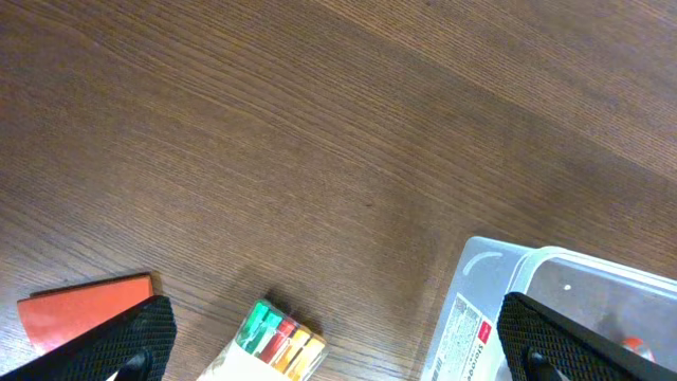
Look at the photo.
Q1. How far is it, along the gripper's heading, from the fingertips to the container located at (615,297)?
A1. approx. 16.9 centimetres

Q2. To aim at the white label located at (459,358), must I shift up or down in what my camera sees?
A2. down

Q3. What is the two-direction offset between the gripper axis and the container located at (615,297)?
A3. right: 25.6 centimetres, then down: 15.5 centimetres

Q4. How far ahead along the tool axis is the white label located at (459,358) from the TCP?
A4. approx. 9.1 centimetres

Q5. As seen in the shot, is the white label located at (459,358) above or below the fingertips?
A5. below

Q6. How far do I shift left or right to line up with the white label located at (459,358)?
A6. right: 8.4 centimetres

